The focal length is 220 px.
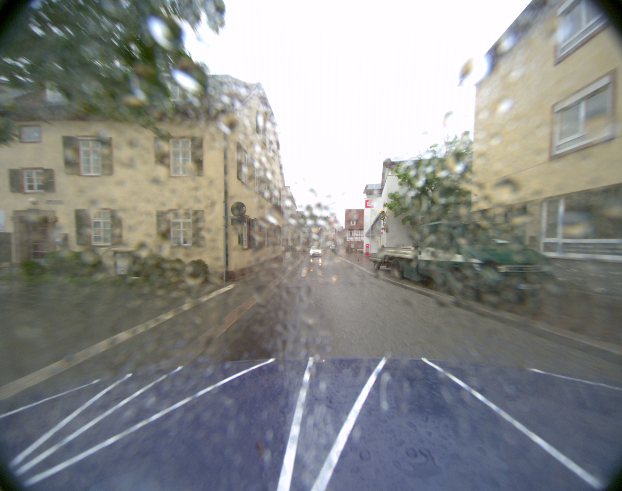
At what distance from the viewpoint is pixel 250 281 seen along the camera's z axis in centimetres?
1026

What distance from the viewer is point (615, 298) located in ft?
20.0

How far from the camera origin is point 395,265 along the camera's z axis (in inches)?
399

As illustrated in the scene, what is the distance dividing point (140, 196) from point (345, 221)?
152ft

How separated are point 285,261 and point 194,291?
12846 millimetres

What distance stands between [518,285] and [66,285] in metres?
13.3

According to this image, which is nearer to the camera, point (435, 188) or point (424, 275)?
point (424, 275)

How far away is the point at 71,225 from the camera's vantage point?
915cm

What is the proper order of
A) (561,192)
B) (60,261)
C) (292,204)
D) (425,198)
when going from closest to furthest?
(561,192), (60,261), (425,198), (292,204)

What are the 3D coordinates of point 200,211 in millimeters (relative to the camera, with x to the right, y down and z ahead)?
(-4544, -1470, 8876)

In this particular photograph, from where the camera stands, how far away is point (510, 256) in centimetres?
534

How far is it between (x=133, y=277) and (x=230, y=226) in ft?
11.8

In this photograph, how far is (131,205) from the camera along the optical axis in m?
9.01

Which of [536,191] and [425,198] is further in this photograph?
[425,198]

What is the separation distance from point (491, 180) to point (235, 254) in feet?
40.5

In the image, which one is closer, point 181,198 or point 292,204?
point 181,198

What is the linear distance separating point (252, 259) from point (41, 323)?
747cm

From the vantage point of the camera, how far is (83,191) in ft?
29.7

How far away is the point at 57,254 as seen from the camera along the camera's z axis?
8.23 m

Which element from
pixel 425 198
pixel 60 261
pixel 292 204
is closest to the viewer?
pixel 60 261

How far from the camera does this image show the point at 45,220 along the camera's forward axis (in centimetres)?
938

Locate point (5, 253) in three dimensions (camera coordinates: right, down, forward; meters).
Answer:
(-10.67, 0.18, 7.60)

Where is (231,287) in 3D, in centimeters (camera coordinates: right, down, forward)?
(-319, 157, 864)
